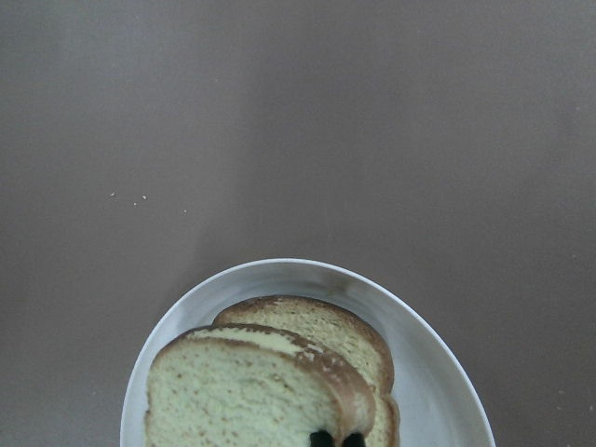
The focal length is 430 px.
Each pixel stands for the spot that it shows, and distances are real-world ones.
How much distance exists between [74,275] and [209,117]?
0.502 ft

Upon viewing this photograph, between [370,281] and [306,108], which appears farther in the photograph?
[306,108]

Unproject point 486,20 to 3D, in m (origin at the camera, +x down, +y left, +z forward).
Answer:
(-0.109, -0.101, 0.231)

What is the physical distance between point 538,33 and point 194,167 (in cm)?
21.3

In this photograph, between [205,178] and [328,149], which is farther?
[205,178]

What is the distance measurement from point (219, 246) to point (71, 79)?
190mm

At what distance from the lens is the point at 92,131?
1.056ft

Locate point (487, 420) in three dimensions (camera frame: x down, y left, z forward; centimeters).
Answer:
(9.7, -9.2, 21.1)

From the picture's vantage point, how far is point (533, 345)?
0.21 m

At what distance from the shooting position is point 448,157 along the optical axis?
230 millimetres

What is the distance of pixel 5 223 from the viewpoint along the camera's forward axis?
0.35m

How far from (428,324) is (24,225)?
30.9 centimetres

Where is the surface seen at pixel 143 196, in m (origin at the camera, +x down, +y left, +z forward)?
(-0.018, 0.108, 0.299)

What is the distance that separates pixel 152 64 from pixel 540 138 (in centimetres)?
25.5

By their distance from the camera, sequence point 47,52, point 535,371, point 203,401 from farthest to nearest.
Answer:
point 47,52 → point 535,371 → point 203,401

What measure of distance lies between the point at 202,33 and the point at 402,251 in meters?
0.20

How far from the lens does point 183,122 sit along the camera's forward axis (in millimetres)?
293

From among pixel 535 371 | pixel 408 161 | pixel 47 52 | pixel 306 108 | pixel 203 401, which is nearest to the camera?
pixel 203 401

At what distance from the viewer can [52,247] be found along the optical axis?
12.79 inches

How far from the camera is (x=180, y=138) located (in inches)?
11.55

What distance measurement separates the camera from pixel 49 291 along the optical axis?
1.054 feet

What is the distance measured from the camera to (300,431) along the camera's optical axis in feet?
0.51

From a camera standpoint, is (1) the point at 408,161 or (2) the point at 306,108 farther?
(2) the point at 306,108
